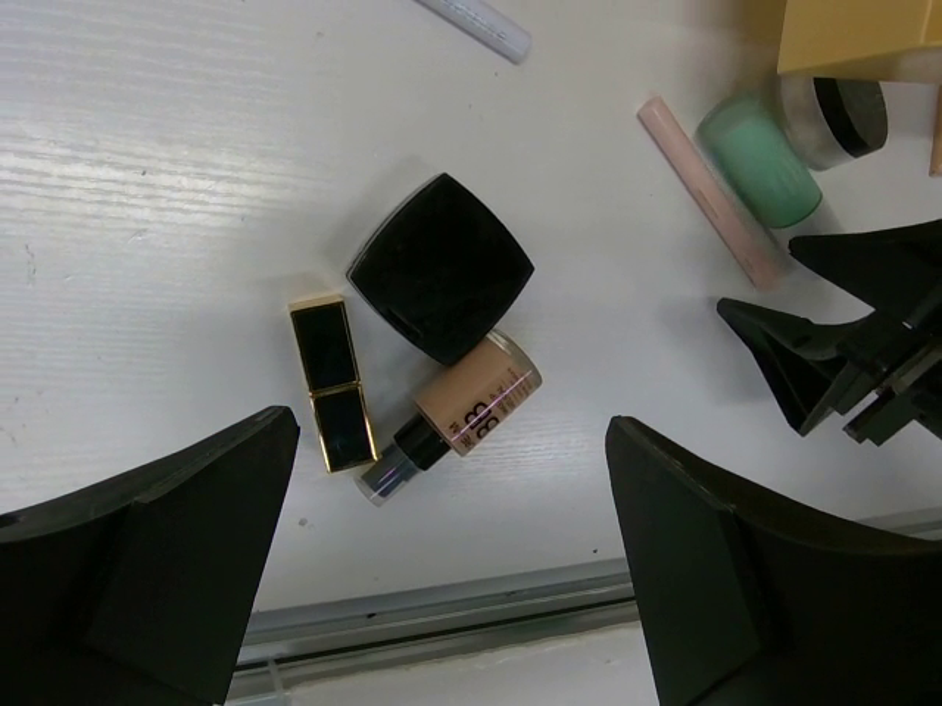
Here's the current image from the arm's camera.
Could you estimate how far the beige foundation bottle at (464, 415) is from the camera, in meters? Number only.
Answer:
0.255
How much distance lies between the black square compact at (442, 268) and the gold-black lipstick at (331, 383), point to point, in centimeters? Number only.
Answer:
6.8
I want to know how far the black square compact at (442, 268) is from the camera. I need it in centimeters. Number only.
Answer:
25.3
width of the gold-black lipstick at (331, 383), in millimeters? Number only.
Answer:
21
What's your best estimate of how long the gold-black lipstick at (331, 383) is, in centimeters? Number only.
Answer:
7.5
